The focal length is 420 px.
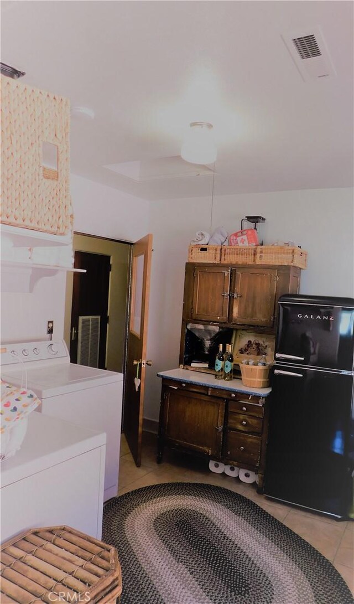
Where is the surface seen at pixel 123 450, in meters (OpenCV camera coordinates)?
(-0.50, 1.40, 3.97)

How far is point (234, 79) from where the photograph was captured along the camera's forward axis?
73.3 inches

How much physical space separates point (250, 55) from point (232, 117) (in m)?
0.62

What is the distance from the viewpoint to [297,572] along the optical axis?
7.79 feet

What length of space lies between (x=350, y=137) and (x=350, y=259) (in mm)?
1298

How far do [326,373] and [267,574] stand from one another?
1324 millimetres

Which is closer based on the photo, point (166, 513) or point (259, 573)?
point (259, 573)

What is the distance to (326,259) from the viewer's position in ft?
11.9

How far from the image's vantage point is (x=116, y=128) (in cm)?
251

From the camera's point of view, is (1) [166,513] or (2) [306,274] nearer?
(1) [166,513]

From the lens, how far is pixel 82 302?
4.15 m

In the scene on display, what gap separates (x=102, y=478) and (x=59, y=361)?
1684mm

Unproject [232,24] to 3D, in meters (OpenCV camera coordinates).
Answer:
(0.19, -0.97, 1.47)

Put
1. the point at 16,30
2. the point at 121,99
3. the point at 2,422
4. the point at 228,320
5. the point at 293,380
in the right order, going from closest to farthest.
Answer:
the point at 2,422, the point at 16,30, the point at 121,99, the point at 293,380, the point at 228,320

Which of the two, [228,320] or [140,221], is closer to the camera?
[228,320]

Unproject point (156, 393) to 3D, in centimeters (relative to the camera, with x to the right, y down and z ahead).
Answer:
(-22, 99, 453)

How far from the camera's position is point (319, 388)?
3.01m

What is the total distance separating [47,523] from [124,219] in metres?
3.25

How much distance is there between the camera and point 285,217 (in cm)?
381

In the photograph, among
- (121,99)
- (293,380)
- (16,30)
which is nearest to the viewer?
(16,30)

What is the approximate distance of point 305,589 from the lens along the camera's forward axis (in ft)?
7.35

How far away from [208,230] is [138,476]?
7.80 ft

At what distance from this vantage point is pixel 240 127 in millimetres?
2410
